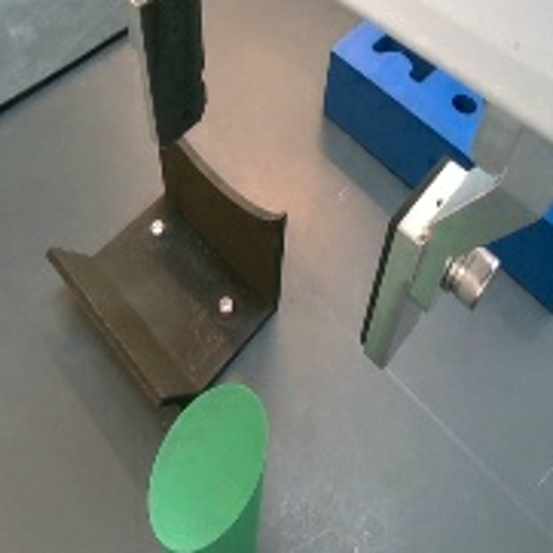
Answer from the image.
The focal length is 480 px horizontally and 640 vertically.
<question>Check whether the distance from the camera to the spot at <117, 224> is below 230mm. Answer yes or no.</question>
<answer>no</answer>
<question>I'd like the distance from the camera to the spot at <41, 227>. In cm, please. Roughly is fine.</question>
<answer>About 37cm from the camera.</answer>
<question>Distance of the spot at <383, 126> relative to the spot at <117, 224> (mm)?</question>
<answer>Roughly 225mm.</answer>
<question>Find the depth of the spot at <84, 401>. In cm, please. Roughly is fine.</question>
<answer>30cm.</answer>
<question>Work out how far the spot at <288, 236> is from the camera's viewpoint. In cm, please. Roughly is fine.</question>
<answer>Maybe 38cm.</answer>
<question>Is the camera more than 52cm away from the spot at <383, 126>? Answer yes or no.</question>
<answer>no</answer>
